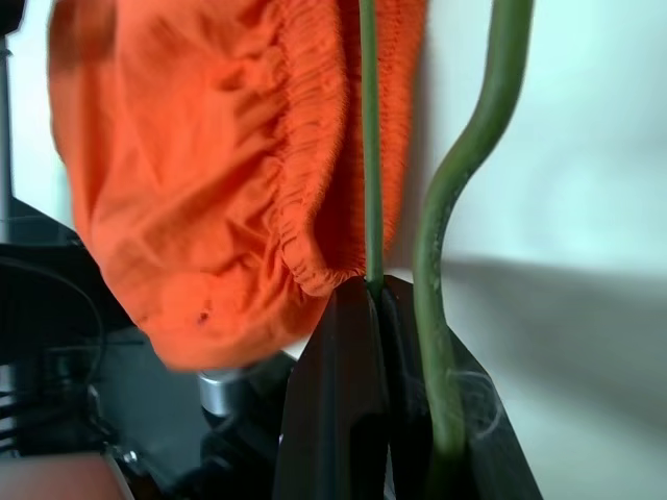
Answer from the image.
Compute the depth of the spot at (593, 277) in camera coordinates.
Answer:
Close to 95 mm.
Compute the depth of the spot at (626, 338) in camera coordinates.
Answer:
Close to 94 mm.
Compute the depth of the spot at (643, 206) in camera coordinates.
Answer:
Close to 86 mm.
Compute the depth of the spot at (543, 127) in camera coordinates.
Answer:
Close to 96 mm.
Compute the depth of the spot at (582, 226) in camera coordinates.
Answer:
Close to 94 mm.
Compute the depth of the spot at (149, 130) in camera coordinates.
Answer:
Close to 193 mm.
